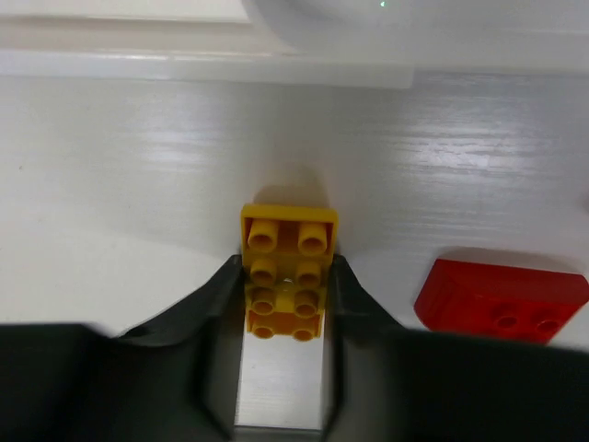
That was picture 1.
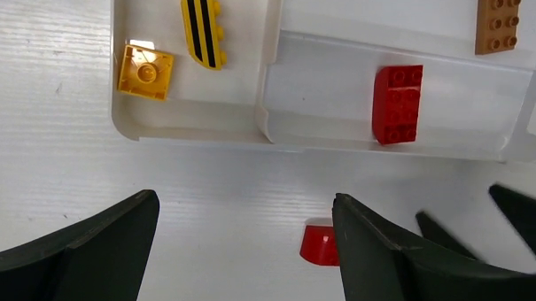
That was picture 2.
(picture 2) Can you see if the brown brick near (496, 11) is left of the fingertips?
No.
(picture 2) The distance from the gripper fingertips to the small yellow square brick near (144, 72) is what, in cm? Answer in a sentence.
That's about 13.6 cm.
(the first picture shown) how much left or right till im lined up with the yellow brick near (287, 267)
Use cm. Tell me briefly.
Roughly 0.4 cm right.
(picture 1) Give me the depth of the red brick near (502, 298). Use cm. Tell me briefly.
About 13.4 cm.
